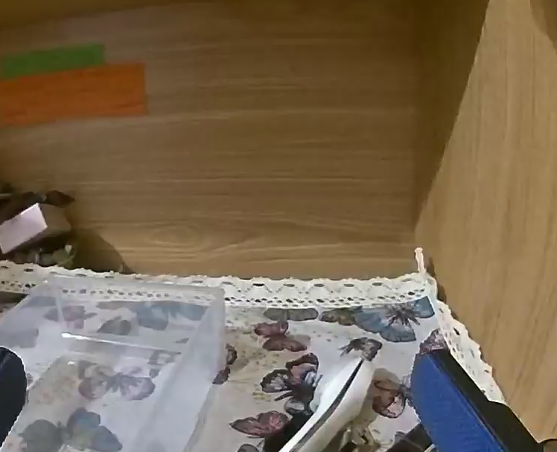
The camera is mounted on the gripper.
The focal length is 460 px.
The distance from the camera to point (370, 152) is 52.3cm.
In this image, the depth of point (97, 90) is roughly 49.9cm.
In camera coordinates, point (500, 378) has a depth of 29.3cm.
